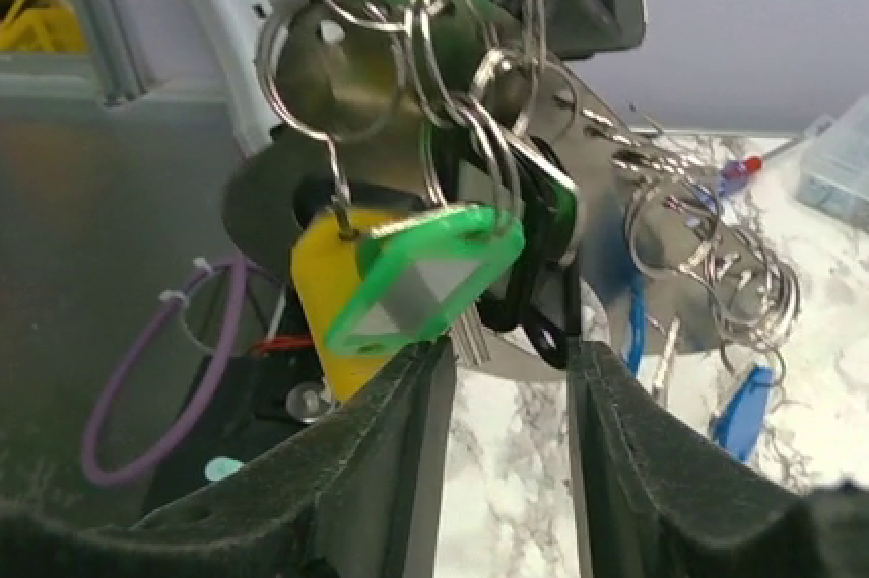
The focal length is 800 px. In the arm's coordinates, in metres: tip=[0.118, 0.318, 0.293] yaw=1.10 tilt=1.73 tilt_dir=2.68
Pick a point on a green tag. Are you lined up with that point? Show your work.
Green tag: pixel (429, 264)
Going straight down, the gripper lands at: (504, 359)
Gap right in the picture: about -0.012 m
Gap up in the picture: about -0.006 m (as if seen from straight overhead; perspective puts the point's pixel above the landing spot)
Picture right, in the arm's axes = (cos(yaw), sin(yaw)) = (cos(1.10), sin(1.10)) = (0.454, 0.891)
Picture up, in the arm's axes = (-sin(yaw), cos(yaw)) = (-0.891, 0.454)
Move = gap right * picture right + gap up * picture up = -0.012 * (0.454, 0.891) + (-0.006) * (-0.891, 0.454) = (0.000, -0.013) m
Target = tip + move = (0.118, 0.318) + (0.000, -0.013) = (0.118, 0.305) m
Distance to move = sqrt(0.000^2 + (-0.013)^2) = 0.013 m
Lined up (within 0.02 m)? 0.013 < 0.02, so yes
